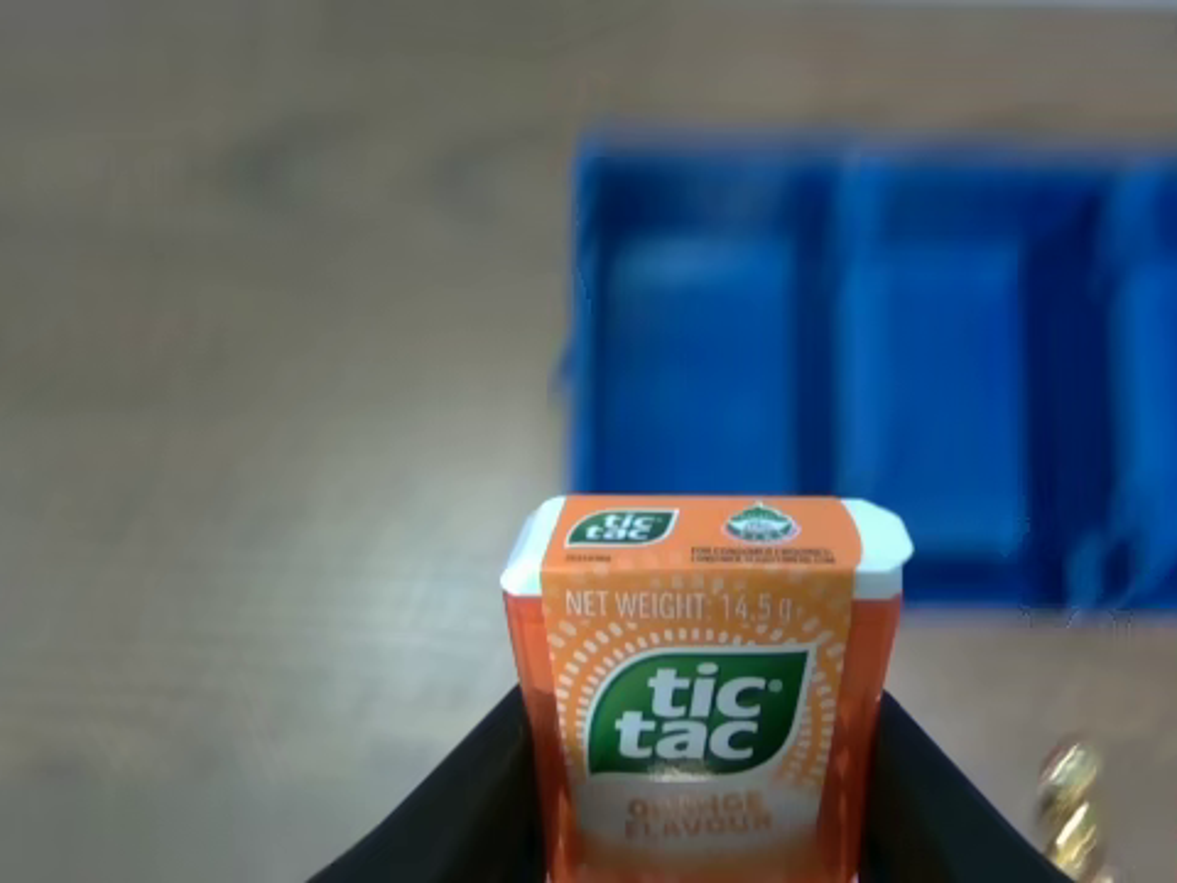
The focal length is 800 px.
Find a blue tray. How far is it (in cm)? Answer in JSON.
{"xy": [1060, 351], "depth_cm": 31.5}
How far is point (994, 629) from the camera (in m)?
0.34
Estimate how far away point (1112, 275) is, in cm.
28.2
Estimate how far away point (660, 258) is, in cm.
35.1
